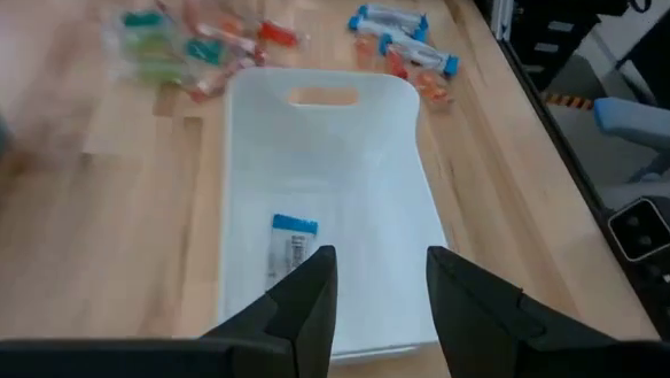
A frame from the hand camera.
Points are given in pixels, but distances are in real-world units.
Prompt: Distance, the spot at column 85, row 334 to the spot at column 280, row 308?
Response: about 22.1 cm

Prompt: Say the depth of the spot at column 86, row 84.
Response: about 34.1 cm

Prompt: For this image, determine the depth of the spot at column 210, row 192.
Response: about 29.5 cm

Prompt: Work out how far the spot at column 280, row 308 is from the camera's viewpoint.
Response: about 6.7 cm

Prompt: nearer the camera? the spot at column 221, row 58 or the spot at column 94, row 197
Response: the spot at column 94, row 197

